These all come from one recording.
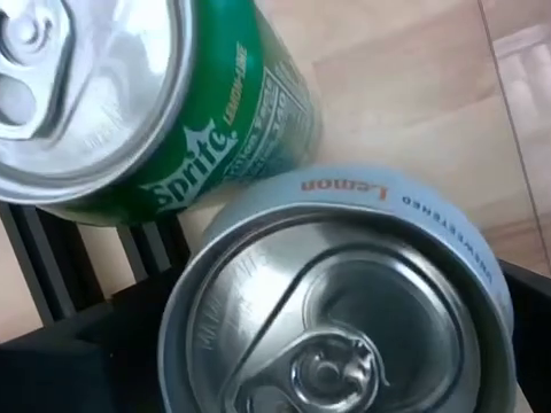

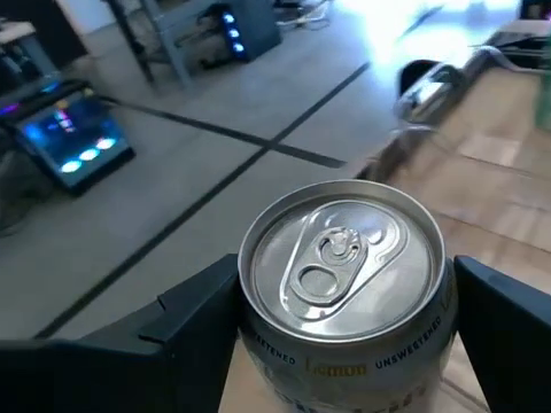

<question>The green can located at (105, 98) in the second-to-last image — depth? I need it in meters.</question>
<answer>Maybe 0.061 m.</answer>
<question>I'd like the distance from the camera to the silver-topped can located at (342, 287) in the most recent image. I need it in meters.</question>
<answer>It's about 0.090 m away.</answer>
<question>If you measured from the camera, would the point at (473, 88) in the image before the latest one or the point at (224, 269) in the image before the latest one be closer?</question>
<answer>Pretty sure it's the point at (224, 269) in the image before the latest one.</answer>
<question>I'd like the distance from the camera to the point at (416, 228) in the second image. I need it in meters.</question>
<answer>Roughly 0.098 m.</answer>
